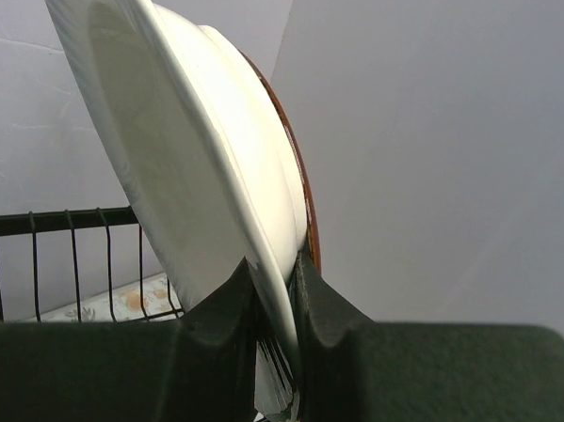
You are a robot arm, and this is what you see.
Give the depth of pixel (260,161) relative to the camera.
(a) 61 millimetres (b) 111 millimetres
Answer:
b
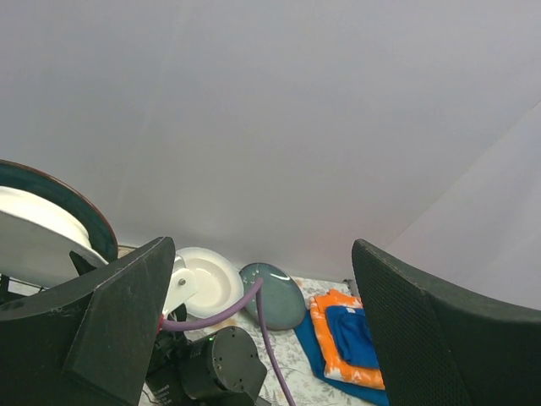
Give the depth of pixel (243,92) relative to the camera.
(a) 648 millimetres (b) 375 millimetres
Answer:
a
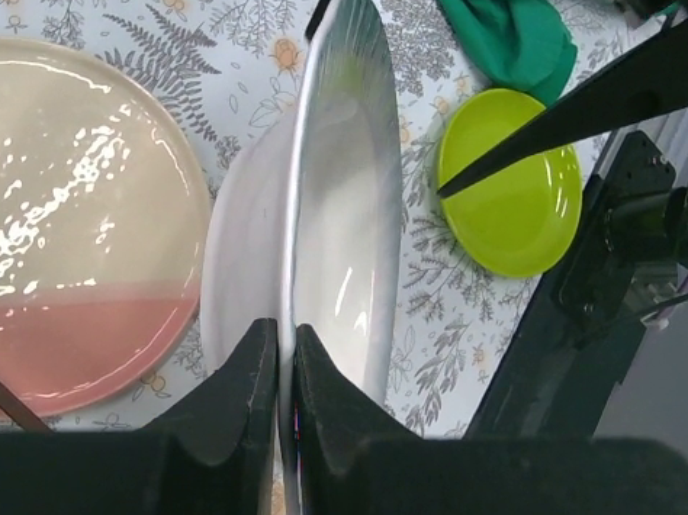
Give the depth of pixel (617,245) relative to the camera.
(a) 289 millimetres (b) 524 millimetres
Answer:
b
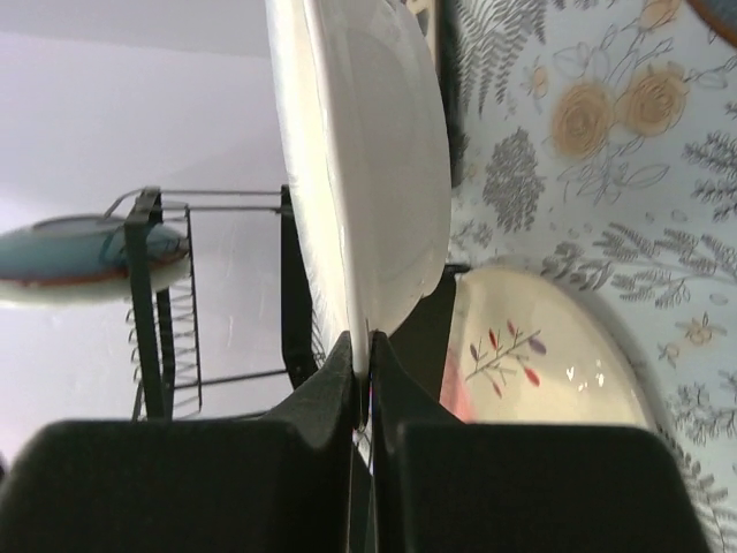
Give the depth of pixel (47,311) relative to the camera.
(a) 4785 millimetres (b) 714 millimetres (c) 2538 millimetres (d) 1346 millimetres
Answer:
b
